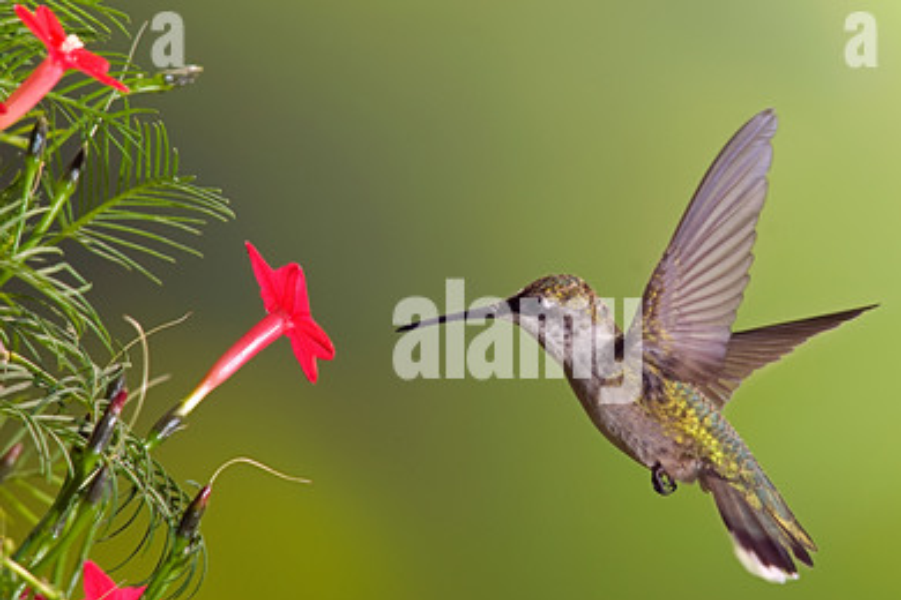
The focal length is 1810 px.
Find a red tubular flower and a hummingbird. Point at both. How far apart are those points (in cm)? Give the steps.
Red tubular flower: pixel (262, 335), depth ~ 26.4 cm
Hummingbird: pixel (684, 354), depth ~ 33.6 cm
Gap across the image ~ 6.8 cm
Depth gap = 33.6 - 26.4 = 7.2 cm
Straight-line distance = sqrt(gap across the image**2 + depth gap**2) = sqrt(6.8**2 + 7.2**2) = 9.9 cm
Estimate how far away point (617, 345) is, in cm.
33.4
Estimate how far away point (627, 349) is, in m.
0.335
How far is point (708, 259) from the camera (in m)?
0.329
